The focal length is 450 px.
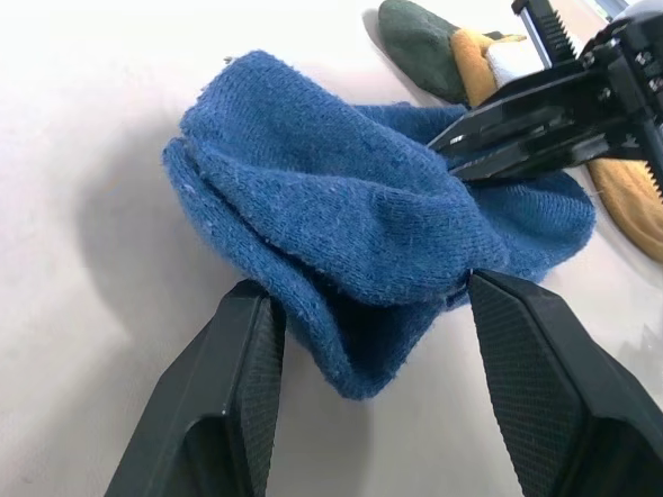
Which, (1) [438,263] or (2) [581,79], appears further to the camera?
(2) [581,79]

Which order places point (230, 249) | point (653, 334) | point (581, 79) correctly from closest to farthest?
point (230, 249)
point (581, 79)
point (653, 334)

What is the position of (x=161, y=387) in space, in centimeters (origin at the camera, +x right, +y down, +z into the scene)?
(-2.7, 2.2, 6.9)

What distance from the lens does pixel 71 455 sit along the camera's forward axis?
0.076m

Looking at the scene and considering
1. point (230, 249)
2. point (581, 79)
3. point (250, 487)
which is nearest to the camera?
point (250, 487)

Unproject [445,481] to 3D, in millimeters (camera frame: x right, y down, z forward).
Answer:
(28, 57, 106)

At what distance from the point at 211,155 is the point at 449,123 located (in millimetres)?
107

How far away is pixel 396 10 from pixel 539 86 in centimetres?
11.4

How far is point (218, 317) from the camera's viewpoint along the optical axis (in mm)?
84

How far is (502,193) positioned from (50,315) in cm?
14.2

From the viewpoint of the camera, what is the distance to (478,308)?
97 mm

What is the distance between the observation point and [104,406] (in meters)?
0.082

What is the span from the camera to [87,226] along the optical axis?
10.1 centimetres

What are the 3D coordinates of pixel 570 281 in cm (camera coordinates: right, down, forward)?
(10.4, 1.4, 19.0)

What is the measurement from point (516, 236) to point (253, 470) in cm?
11.9

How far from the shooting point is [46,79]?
0.117m

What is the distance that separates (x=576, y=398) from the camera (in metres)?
0.060

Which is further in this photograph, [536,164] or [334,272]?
[536,164]

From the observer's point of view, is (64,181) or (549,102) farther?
(549,102)

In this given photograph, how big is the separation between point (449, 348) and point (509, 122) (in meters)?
0.082

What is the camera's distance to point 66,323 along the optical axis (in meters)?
0.088

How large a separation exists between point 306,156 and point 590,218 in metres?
0.107

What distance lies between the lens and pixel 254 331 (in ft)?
0.253
